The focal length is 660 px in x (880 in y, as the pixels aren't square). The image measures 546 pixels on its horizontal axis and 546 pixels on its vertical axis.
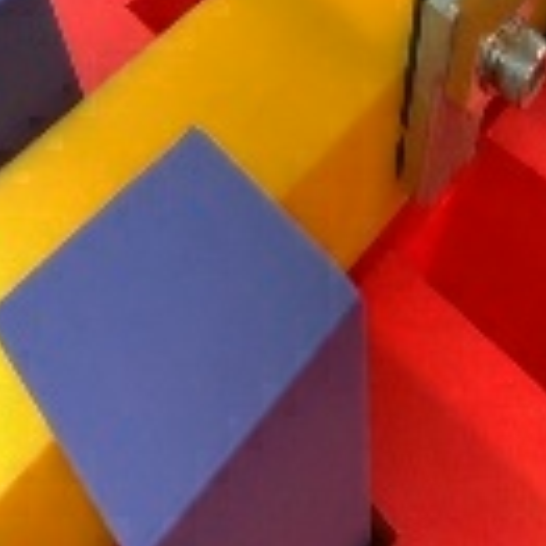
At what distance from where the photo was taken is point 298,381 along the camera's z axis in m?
0.07

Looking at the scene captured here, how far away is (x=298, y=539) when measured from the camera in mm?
86

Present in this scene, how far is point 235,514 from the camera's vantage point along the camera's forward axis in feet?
0.23

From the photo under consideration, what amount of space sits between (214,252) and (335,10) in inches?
2.45

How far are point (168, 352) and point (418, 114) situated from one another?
0.220 feet

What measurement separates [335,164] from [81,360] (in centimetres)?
5.6

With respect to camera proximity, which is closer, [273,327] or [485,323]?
[273,327]

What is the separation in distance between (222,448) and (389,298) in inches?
3.01

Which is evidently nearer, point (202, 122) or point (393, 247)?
point (202, 122)

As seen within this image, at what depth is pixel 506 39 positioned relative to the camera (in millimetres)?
103

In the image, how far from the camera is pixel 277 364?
0.217 feet

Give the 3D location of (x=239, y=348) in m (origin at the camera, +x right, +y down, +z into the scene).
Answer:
(-0.003, 0.006, 0.068)

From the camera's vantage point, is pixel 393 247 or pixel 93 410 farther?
pixel 393 247

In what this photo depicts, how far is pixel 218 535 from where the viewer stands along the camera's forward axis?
6.9 centimetres

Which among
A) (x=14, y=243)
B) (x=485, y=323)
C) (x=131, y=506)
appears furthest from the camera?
(x=485, y=323)

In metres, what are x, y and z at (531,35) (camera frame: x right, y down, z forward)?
(0.042, -0.029, 0.102)

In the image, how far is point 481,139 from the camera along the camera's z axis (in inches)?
6.00

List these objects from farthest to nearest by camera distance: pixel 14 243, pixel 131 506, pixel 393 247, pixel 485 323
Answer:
pixel 485 323
pixel 393 247
pixel 14 243
pixel 131 506

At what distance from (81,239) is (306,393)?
0.03m

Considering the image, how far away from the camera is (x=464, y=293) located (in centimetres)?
18.0

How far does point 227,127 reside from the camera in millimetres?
110

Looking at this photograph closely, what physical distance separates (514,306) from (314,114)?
0.09 m

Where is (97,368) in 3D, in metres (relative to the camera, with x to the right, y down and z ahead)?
(-0.018, 0.007, 0.069)
